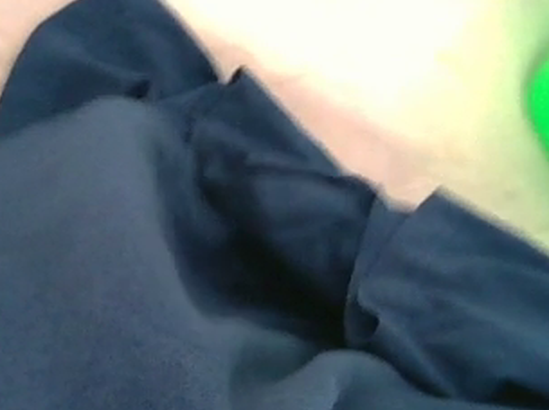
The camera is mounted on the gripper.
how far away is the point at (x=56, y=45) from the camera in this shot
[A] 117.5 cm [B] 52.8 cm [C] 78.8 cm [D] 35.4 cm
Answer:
[D]
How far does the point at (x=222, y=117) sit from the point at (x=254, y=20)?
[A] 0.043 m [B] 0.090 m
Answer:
[B]
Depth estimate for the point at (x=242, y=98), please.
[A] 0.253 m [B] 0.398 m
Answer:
[B]
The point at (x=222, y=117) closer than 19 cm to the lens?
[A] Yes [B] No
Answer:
[B]
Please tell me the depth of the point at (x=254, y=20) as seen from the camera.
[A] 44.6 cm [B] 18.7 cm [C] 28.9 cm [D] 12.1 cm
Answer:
[A]
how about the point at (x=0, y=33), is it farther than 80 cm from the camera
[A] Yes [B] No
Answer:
[B]
